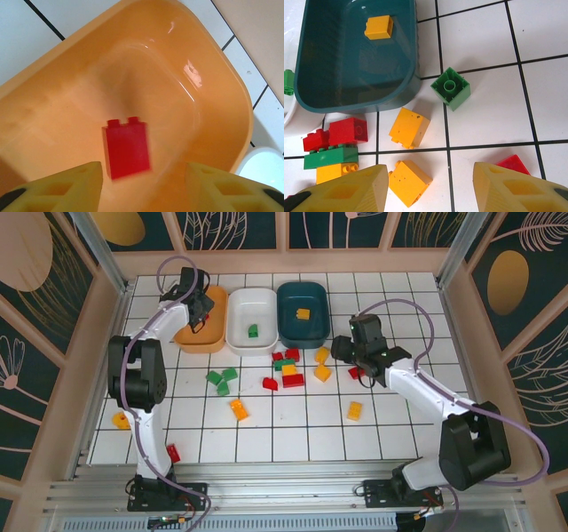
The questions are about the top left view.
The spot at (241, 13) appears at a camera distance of 9.3 in.
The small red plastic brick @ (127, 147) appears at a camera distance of 6.4 in.
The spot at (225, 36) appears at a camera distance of 9.9 in.
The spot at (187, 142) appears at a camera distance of 8.0 in.
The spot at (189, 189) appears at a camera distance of 3.4 in.
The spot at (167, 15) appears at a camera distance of 5.8 in.
